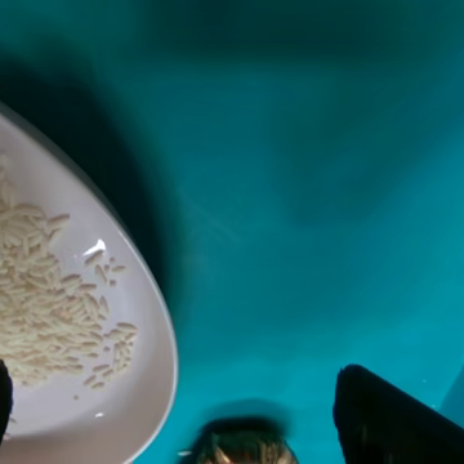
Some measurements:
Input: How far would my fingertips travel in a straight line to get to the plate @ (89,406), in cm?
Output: 8.0
